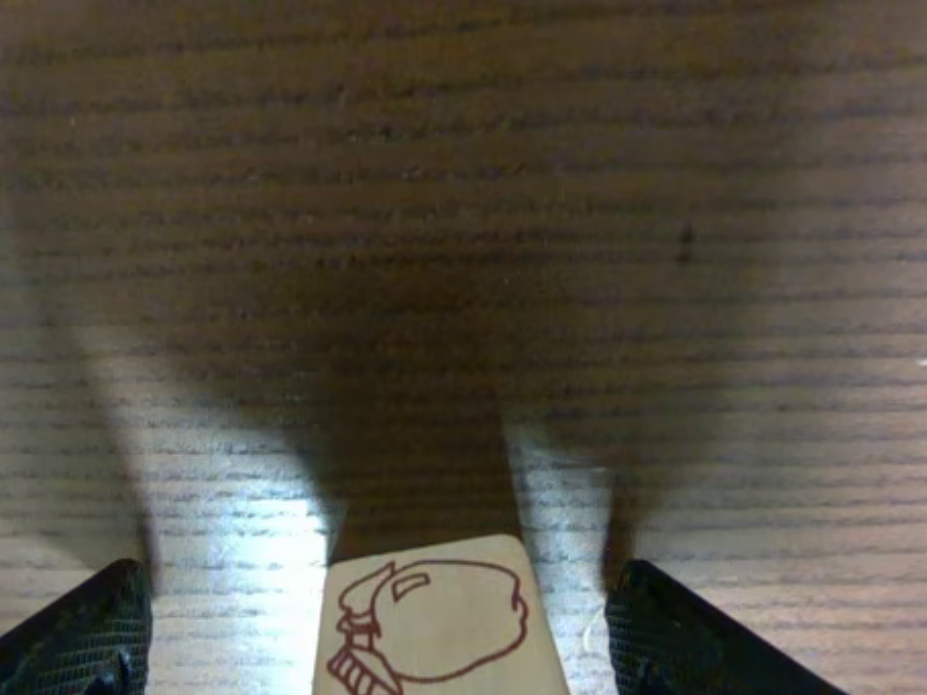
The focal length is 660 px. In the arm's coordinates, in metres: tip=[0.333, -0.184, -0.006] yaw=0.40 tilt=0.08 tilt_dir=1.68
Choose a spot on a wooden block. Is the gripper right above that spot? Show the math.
Wooden block: pixel (437, 651)
Spot straight below the gripper: (369, 601)
Error right in the picture ≈ 0.007 m
Error up in the picture ≈ 0.007 m (measured parallel to the ground, though from here the point appears below the landing spot)
Picture right, in the arm's axes = (cos(yaw), sin(yaw)) = (cos(0.40), sin(0.40)) = (0.921, 0.389)
Picture up, in the arm's axes = (-sin(yaw), cos(yaw)) = (-0.389, 0.921)
Move = error right × picture right + error up × picture up = 0.007 × (0.921, 0.389) + 0.007 × (-0.389, 0.921) = (0.004, 0.009) m
Target = tip + move = (0.333, -0.184) + (0.004, 0.009) = (0.337, -0.175) m
Length of the move = √(0.004² + 0.009²) = 0.010 m
Lined up (within 0.02 m)? 0.010 < 0.02, so yes
